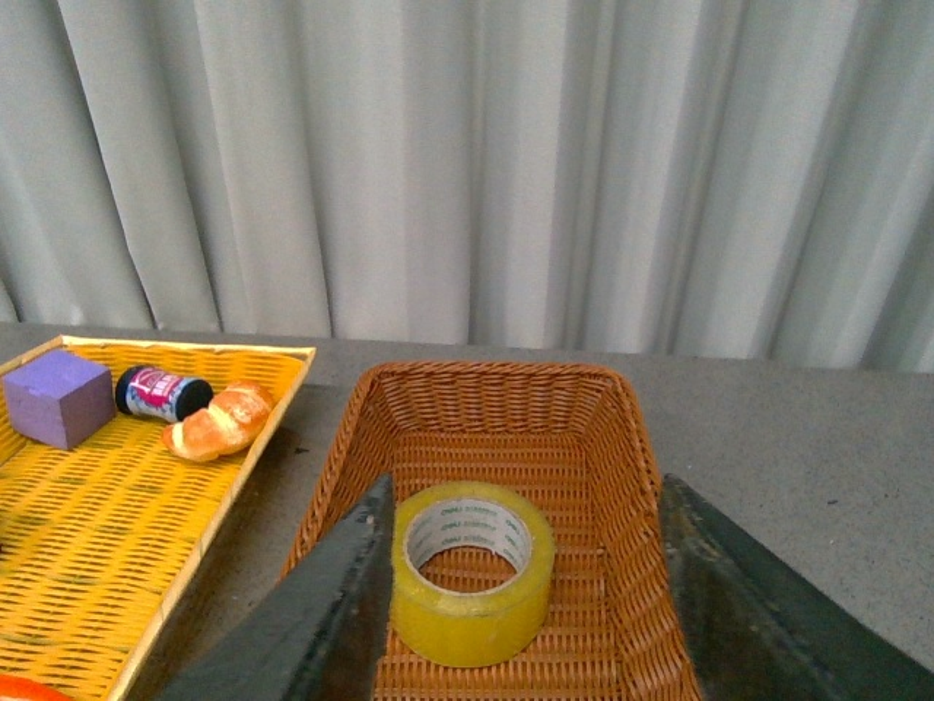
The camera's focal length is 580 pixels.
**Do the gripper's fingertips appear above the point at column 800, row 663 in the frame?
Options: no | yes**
yes

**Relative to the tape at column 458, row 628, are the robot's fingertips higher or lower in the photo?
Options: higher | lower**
higher

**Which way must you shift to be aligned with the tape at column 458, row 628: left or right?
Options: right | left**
left

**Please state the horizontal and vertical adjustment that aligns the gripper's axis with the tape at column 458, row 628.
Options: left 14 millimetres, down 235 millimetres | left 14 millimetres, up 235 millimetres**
left 14 millimetres, down 235 millimetres

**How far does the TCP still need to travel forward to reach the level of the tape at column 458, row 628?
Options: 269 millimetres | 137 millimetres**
137 millimetres

